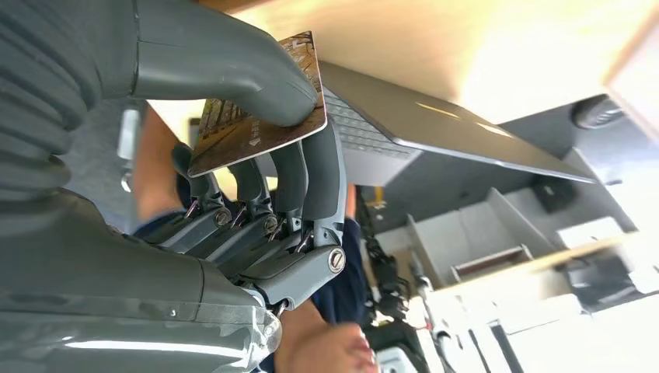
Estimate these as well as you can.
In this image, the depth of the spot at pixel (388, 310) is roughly 196 cm.
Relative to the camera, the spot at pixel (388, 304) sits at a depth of 196 cm.
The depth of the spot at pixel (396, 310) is 195 cm.
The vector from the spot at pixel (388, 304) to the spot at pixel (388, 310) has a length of 4 cm.
